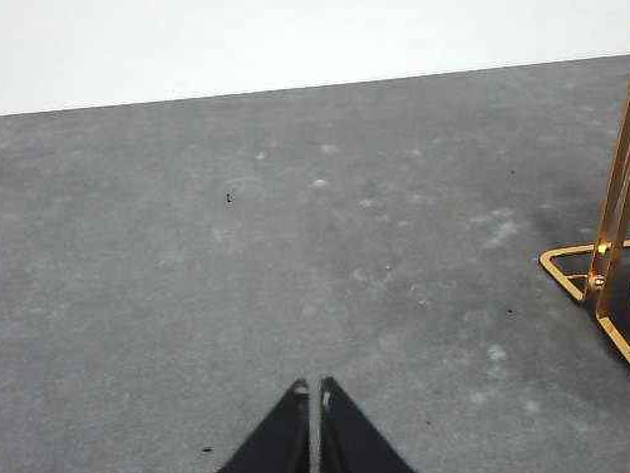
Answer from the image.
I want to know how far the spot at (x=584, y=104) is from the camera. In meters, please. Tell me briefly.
I'd estimate 0.607 m.
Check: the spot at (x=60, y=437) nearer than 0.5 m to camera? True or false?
true
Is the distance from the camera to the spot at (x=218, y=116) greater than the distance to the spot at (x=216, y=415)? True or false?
true
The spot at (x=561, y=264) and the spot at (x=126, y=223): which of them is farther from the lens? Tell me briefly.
The spot at (x=126, y=223) is the farther one.
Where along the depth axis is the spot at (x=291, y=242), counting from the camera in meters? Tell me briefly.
Close to 0.405 m.
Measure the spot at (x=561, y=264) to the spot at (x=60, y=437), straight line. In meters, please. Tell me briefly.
My estimate is 0.300 m.
